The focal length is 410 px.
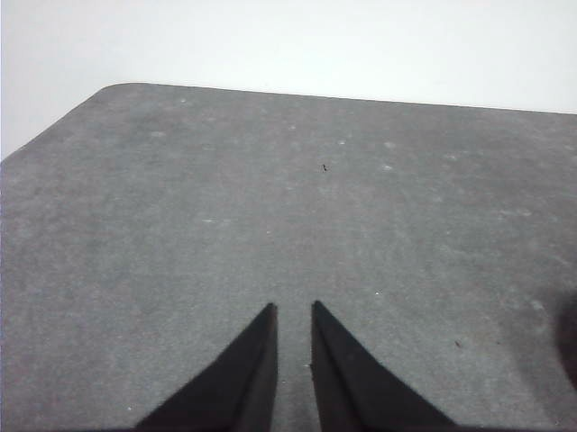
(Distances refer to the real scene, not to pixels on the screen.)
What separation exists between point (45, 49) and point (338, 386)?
0.771m

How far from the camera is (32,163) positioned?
0.434 meters

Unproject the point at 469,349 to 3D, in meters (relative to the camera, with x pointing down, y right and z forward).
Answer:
(0.087, 0.113, 0.268)

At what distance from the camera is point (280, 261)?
12.95 inches

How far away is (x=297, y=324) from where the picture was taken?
0.274 meters

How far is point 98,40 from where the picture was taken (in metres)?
0.654

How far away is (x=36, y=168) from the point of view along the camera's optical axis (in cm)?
42.5

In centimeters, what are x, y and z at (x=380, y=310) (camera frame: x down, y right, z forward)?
(6.7, 6.0, 29.1)

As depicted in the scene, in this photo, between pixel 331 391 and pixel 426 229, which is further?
pixel 426 229

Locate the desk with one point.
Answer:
(116, 90)

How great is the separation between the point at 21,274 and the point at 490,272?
36.0 cm

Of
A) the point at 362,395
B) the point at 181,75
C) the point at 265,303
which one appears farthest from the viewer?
the point at 181,75

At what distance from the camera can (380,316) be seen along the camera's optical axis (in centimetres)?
28.6

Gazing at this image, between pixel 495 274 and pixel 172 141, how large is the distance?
38.6cm

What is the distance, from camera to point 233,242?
34.5cm

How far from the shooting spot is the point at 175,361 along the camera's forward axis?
24.4 cm

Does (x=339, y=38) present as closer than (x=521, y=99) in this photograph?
Yes
